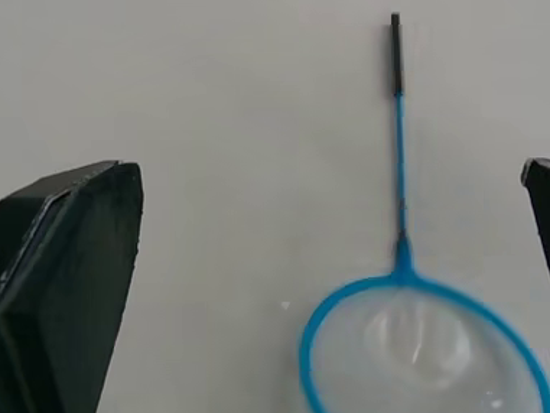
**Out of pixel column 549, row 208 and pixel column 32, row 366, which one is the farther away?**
Pixel column 549, row 208, it's more distant.

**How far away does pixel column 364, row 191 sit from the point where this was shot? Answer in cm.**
Close to 16.2cm.

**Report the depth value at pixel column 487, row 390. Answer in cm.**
I'd estimate 13.1cm.

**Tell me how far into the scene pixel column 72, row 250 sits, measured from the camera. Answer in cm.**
Somewhere near 7.0cm.

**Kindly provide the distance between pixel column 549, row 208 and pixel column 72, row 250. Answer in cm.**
7.2cm or so.

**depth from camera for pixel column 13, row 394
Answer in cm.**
It's roughly 6.2cm from the lens.

